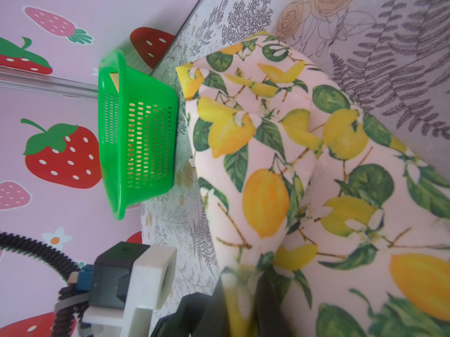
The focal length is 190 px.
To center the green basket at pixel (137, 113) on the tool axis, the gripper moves 6.6 inches to the left and 1.0 inches up.
